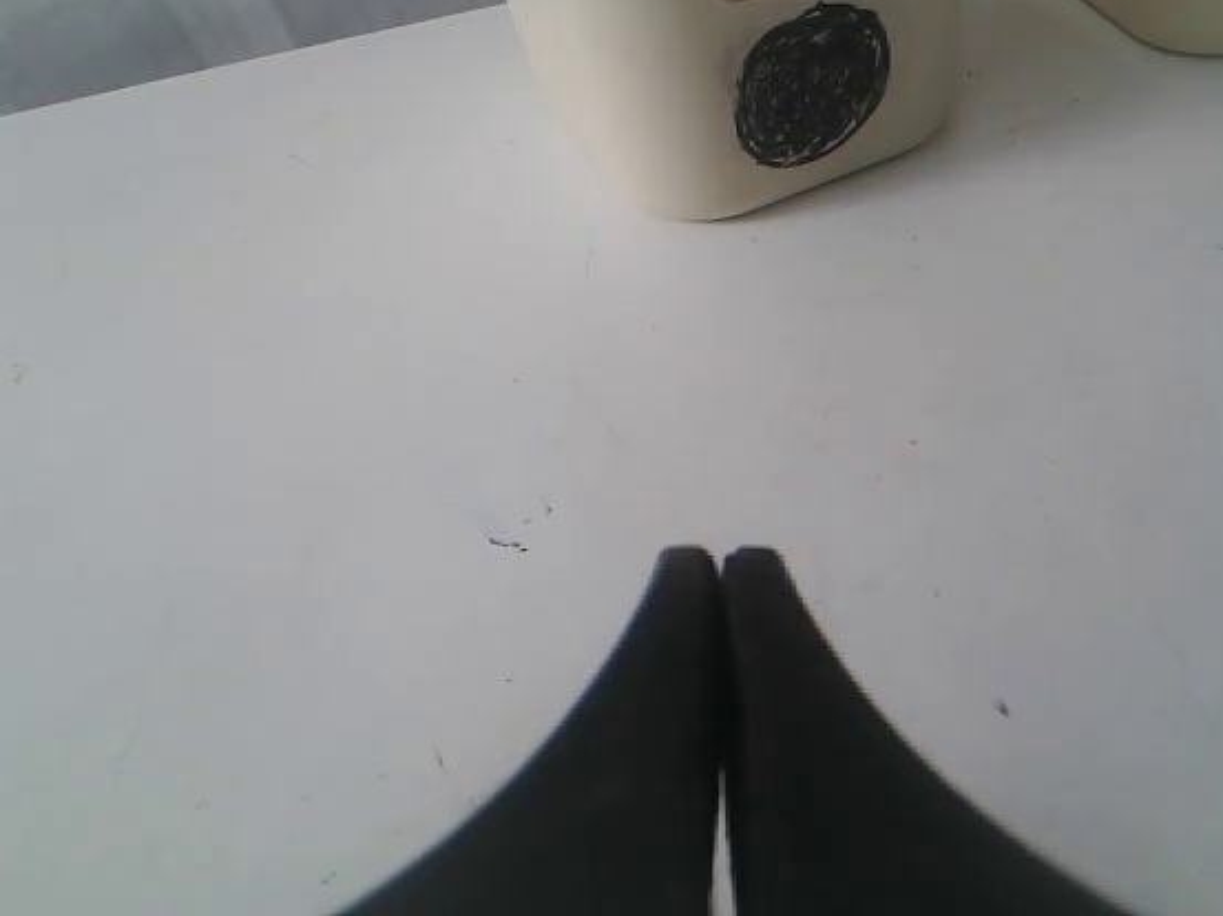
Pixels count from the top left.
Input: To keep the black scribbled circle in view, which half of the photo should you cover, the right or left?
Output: left
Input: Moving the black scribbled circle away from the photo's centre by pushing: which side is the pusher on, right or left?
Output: left
